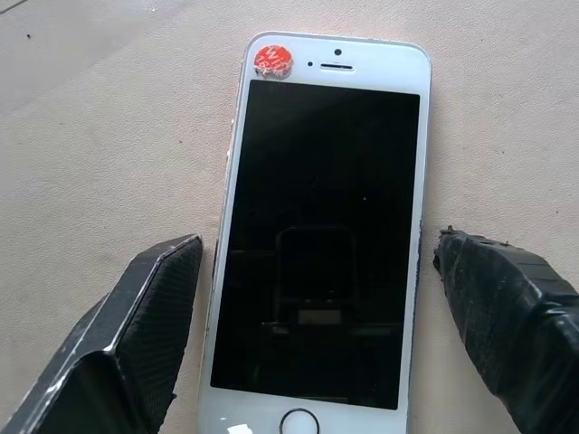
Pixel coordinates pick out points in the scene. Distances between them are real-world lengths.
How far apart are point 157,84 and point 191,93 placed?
0.012 metres

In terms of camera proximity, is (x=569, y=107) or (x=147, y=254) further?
(x=569, y=107)

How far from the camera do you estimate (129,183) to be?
0.363 feet

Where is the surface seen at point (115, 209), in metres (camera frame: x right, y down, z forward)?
(-0.052, -0.002, 0.110)

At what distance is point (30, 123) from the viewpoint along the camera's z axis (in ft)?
0.379

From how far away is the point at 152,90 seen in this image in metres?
0.114

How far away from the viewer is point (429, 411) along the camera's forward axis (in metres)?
0.097

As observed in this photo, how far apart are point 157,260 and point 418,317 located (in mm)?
72

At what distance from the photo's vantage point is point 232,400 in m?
0.091

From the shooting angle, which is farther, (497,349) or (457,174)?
(457,174)

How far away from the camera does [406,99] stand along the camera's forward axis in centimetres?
9.6

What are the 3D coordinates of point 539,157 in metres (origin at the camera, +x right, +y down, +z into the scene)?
(0.075, -0.017, 0.104)

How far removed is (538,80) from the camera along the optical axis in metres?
0.106

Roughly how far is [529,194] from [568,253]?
0.064ft

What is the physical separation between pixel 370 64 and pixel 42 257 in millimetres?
113

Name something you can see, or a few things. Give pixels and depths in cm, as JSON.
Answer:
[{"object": "red sticker", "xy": [273, 61], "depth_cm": 10.4}, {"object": "white smartphone", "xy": [323, 237], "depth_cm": 9.6}]

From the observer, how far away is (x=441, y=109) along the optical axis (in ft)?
0.353

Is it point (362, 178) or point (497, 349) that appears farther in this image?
point (362, 178)
